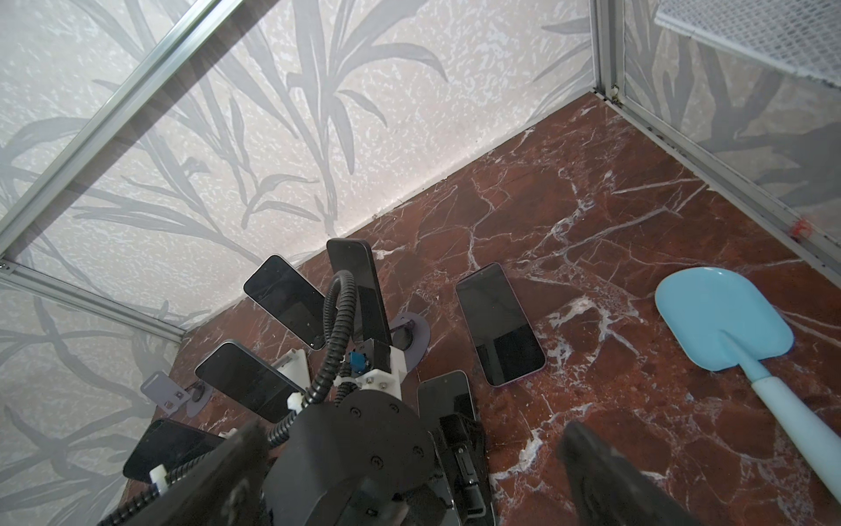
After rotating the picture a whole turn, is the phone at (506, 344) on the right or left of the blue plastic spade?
left

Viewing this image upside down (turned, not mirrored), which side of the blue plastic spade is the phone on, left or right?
right

